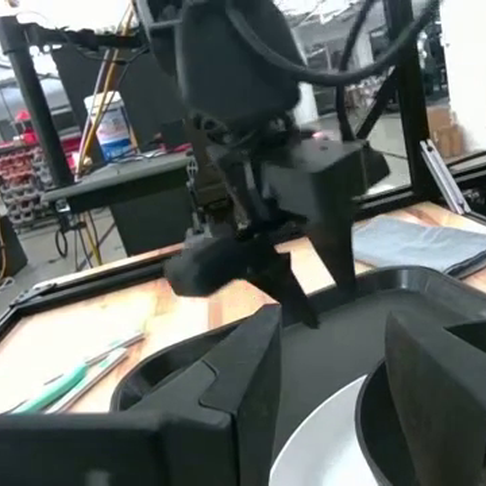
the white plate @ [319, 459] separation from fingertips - 211 mm.
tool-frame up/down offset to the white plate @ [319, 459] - 171 mm down.
